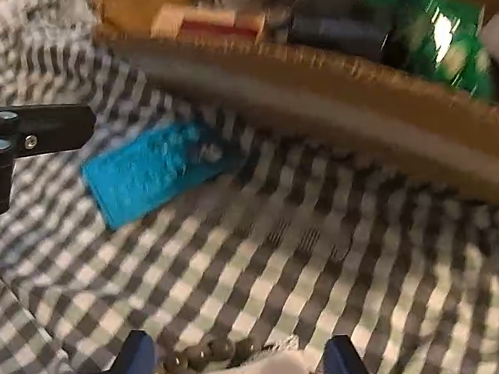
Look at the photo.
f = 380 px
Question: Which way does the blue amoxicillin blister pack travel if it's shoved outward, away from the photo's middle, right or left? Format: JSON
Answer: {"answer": "left"}

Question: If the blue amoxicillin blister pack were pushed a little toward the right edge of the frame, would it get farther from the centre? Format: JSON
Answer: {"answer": "no"}

